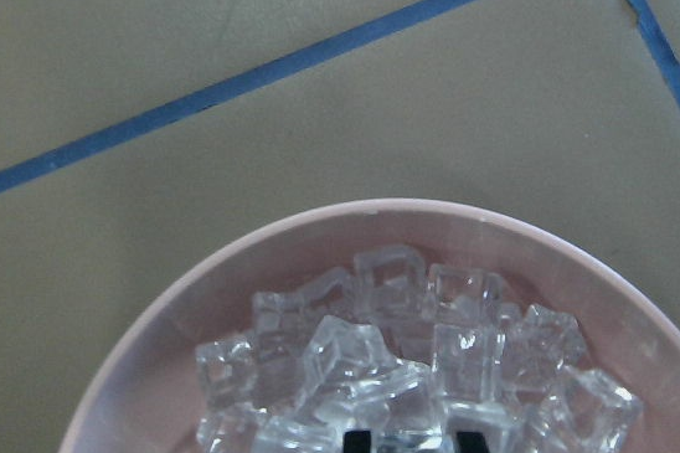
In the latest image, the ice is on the right.
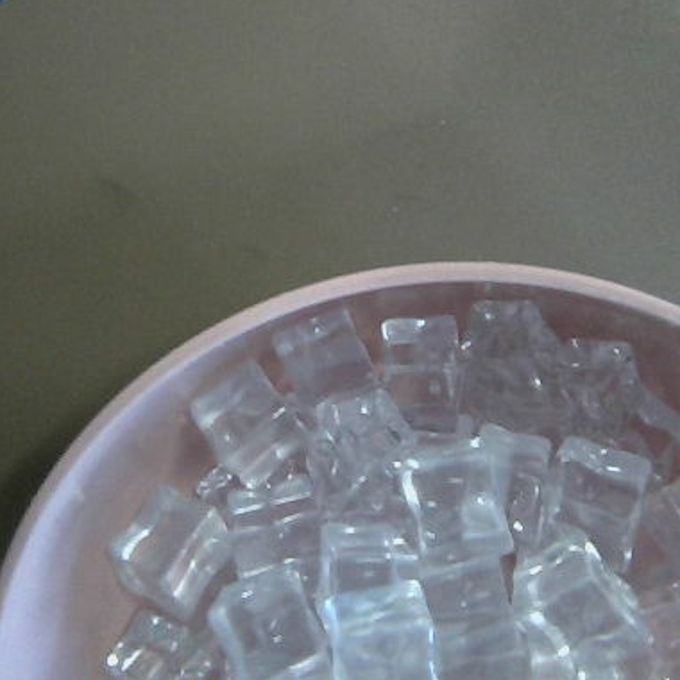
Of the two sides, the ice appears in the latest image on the left.
